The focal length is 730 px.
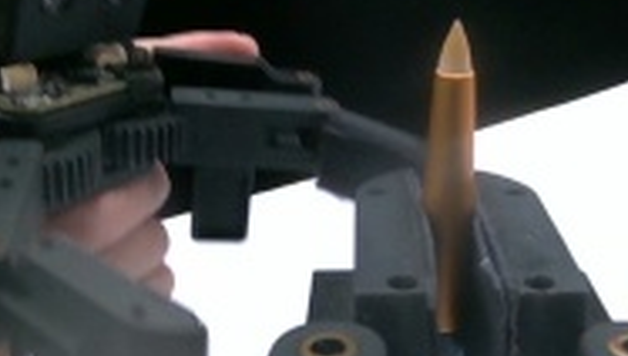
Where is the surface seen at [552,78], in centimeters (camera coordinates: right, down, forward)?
(45.0, -18.7, 134.5)

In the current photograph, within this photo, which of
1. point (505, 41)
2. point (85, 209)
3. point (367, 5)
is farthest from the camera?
point (505, 41)

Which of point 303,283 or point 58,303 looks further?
point 303,283

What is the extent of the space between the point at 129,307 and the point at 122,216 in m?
0.09

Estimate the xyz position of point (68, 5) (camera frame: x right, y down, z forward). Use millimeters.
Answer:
(-63, -45, 194)

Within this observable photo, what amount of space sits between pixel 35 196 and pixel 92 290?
43 mm

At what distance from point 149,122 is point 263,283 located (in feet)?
0.77

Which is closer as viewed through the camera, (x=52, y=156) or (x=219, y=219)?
(x=52, y=156)

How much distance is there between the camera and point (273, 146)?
8.48 inches

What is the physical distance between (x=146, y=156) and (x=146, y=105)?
0.01 meters

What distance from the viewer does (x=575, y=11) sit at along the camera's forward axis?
1.32 metres

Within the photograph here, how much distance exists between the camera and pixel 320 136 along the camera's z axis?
0.709 feet

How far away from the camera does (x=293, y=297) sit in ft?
1.33

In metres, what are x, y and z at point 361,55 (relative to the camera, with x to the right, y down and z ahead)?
(0.077, -0.197, 1.176)

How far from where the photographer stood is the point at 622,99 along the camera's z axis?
562mm

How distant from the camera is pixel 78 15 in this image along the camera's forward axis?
19.9cm

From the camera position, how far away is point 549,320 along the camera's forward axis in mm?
72

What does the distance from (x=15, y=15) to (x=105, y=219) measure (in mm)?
58

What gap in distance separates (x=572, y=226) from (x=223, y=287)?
20.7cm

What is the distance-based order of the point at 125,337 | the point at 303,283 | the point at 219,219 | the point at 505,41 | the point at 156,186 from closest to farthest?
the point at 125,337, the point at 156,186, the point at 219,219, the point at 303,283, the point at 505,41

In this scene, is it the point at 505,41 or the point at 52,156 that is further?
the point at 505,41

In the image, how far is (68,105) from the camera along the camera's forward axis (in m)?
0.19

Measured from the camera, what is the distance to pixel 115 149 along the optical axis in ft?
0.65
